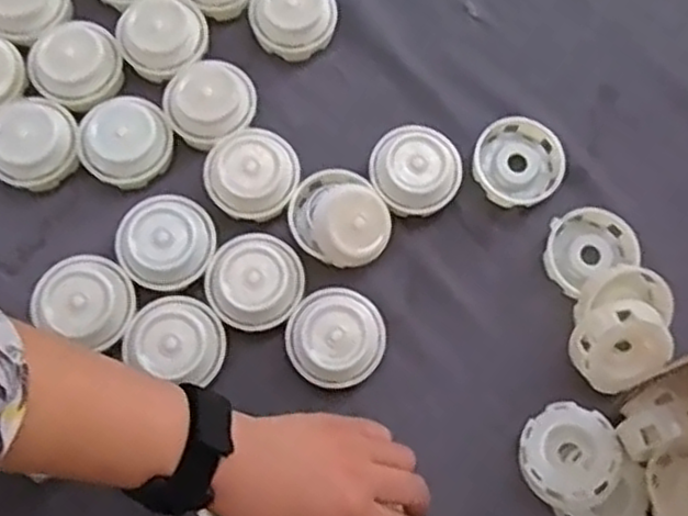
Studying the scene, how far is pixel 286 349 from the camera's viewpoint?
0.536 m

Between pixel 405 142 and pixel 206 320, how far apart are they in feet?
0.606

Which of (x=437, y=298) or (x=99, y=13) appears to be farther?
(x=99, y=13)

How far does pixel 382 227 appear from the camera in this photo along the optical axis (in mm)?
531

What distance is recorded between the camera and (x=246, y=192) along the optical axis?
55.3 centimetres

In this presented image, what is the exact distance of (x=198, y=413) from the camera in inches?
16.26

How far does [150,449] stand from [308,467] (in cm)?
8.7

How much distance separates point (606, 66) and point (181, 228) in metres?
0.365

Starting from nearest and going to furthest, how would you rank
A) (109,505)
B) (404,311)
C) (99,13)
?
(109,505), (404,311), (99,13)

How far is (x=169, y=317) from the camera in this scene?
1.710 feet

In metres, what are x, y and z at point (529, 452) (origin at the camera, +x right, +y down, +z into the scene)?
(0.123, 0.128, 0.513)

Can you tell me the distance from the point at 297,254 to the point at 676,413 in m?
0.268

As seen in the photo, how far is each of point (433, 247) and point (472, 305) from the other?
2.01 inches

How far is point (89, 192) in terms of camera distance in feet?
1.944

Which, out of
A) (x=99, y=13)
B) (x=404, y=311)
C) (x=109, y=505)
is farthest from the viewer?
(x=99, y=13)

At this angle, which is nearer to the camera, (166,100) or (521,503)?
(521,503)

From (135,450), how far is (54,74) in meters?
0.323

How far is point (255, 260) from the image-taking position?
0.532m

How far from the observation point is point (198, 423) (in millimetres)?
409

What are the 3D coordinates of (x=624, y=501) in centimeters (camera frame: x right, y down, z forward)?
(18.4, 15.9, 50.8)

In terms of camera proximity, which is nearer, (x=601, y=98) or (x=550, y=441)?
(x=550, y=441)

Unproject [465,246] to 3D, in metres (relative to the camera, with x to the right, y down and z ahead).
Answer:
(0.091, -0.009, 0.575)

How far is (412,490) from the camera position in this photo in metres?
0.454
